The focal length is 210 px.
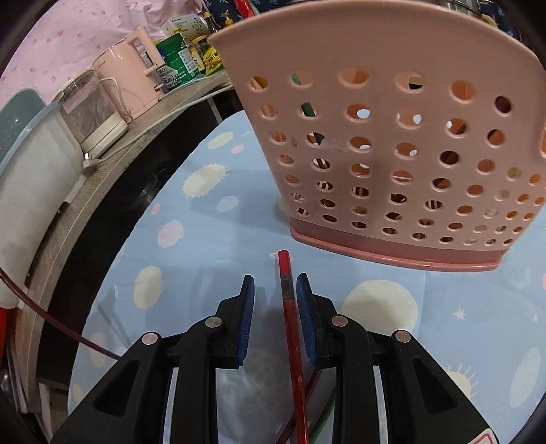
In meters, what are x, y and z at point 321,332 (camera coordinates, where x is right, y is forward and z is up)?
(0.019, 0.074, -0.040)

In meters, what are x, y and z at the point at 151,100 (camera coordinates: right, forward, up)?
(-0.331, 0.417, 0.344)

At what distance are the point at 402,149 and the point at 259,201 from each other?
5.67 inches

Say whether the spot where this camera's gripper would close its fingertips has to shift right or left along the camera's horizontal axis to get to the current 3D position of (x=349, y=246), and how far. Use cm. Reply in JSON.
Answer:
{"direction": "right", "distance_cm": 5.1}

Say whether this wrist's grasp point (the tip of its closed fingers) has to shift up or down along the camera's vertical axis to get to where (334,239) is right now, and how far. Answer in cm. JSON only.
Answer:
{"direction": "up", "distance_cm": 3.0}

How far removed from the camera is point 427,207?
8.3 cm

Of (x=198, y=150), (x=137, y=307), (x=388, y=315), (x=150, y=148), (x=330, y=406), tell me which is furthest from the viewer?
(x=150, y=148)

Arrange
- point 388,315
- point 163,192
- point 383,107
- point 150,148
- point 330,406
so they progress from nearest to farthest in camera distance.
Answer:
point 383,107, point 330,406, point 388,315, point 163,192, point 150,148

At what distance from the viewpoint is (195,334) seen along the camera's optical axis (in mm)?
69

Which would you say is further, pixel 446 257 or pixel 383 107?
pixel 446 257

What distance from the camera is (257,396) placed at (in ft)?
0.340

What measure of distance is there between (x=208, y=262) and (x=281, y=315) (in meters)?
0.079

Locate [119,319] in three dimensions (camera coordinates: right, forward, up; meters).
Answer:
(-0.164, 0.164, -0.096)

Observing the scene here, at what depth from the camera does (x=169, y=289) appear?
16.9cm

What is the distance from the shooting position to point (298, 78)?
6.0 cm

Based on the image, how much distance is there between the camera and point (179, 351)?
0.216ft

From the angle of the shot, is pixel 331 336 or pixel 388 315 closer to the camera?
pixel 331 336

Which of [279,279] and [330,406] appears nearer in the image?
[330,406]

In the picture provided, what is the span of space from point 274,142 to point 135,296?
7.80 inches

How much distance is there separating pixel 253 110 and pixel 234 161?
17.7cm

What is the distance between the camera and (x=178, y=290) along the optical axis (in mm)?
166

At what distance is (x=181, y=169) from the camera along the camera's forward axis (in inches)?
11.26

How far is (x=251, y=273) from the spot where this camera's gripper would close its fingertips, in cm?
3.4

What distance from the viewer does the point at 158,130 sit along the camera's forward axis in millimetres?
289

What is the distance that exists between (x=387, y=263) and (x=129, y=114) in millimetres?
628

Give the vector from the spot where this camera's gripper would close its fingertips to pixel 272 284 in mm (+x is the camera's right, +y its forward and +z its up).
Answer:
(-3, 18, -2)

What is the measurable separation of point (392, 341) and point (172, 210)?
0.247 meters
